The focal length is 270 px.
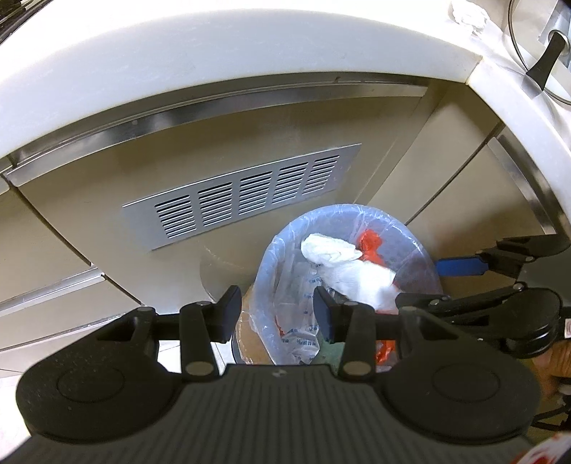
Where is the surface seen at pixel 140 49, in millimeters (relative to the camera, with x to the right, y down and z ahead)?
(-55, -69, 74)

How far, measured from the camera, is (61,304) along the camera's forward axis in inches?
9.90

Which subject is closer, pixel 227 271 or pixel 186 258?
pixel 186 258

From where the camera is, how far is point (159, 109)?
0.125 m

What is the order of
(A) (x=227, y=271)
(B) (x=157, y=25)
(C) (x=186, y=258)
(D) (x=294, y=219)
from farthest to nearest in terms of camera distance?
(A) (x=227, y=271)
(D) (x=294, y=219)
(C) (x=186, y=258)
(B) (x=157, y=25)

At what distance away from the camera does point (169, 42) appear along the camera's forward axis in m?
0.078

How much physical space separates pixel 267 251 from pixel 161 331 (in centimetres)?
21.1

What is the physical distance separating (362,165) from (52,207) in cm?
30.9

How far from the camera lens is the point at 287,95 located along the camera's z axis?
161 mm

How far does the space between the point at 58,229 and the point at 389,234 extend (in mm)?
379

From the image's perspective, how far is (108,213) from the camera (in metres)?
0.175

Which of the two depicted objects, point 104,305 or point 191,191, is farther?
point 104,305

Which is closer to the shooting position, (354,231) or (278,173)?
(278,173)

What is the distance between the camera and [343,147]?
24.6 cm

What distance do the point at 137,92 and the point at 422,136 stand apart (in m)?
0.313

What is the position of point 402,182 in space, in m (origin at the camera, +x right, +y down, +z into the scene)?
(0.165, -0.069, 0.349)

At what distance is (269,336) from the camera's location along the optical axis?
255 mm

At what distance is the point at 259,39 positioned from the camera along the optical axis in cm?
9.5

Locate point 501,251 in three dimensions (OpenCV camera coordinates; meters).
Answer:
(0.178, 0.017, 0.168)

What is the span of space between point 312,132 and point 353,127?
0.151 ft

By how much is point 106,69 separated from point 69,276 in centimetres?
24.2

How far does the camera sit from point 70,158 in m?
0.115

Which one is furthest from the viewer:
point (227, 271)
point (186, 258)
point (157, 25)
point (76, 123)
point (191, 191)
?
point (227, 271)
